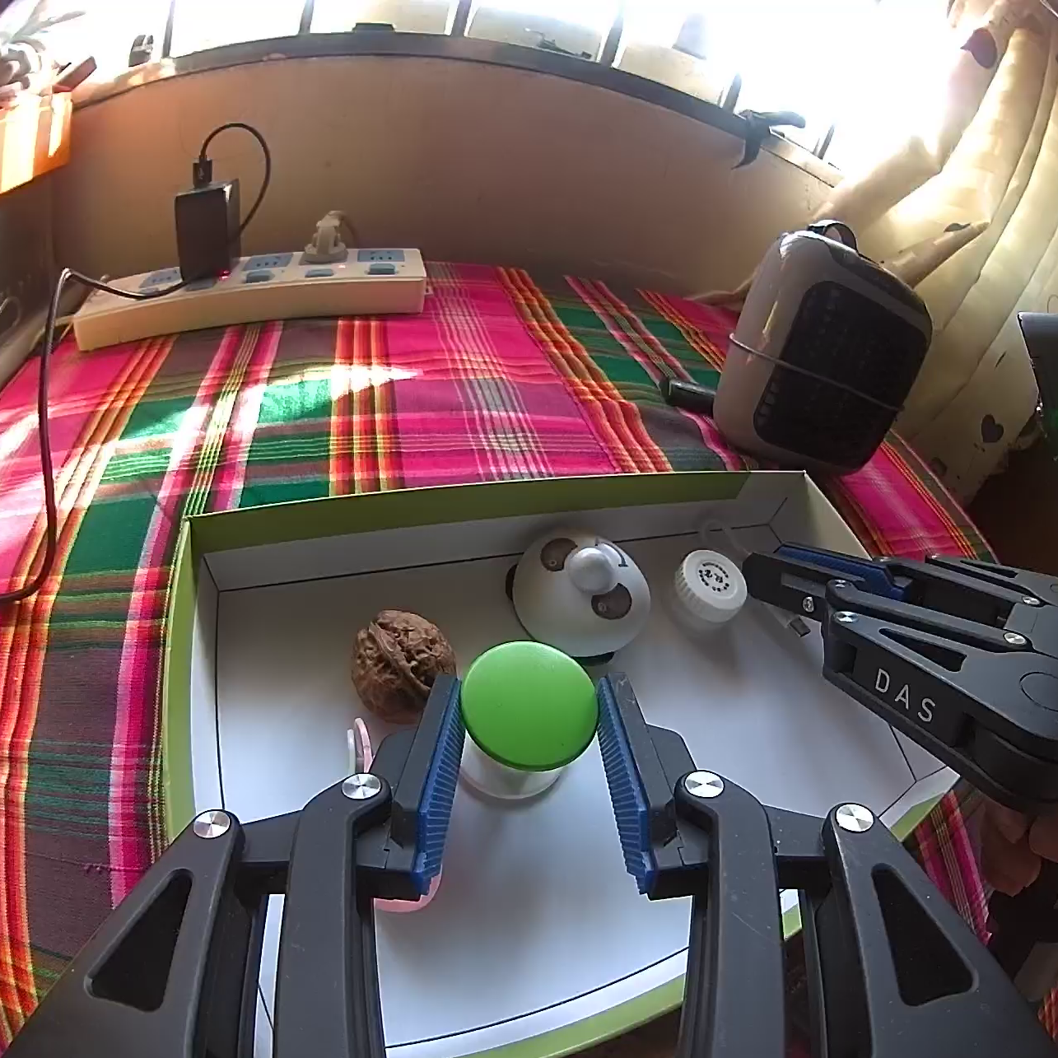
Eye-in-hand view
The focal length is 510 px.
To get the cream power strip located at x=375, y=280 to the white round cap located at x=709, y=581, which way does it have to go in the frame: down or up?
A. down
B. up
Answer: A
Is the white round cap located at x=709, y=581 too wide to be grasped by fingers that can open only to 4.6 cm?
A. No
B. Yes
Answer: A
To reach the cream power strip located at x=375, y=280, does the white round cap located at x=709, y=581 need to go left or right, judging by the image?
A. right
B. left
Answer: B
